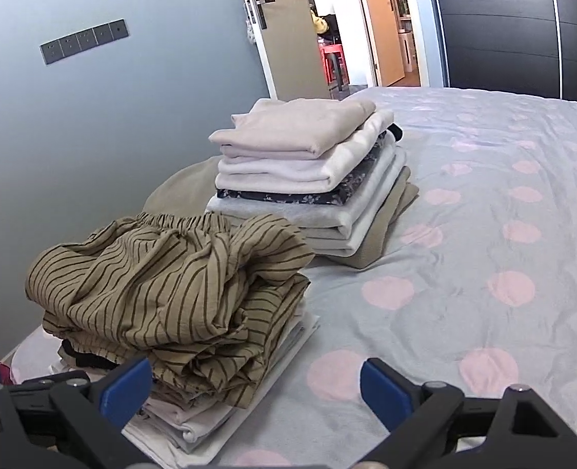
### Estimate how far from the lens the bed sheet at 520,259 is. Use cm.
52.3 centimeters.

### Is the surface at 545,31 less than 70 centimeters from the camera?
No.

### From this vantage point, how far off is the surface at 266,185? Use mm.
567 millimeters.

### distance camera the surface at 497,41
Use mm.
1920 millimeters.

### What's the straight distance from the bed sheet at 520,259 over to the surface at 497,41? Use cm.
209.9 centimeters.

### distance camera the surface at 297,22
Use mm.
2283 millimeters.

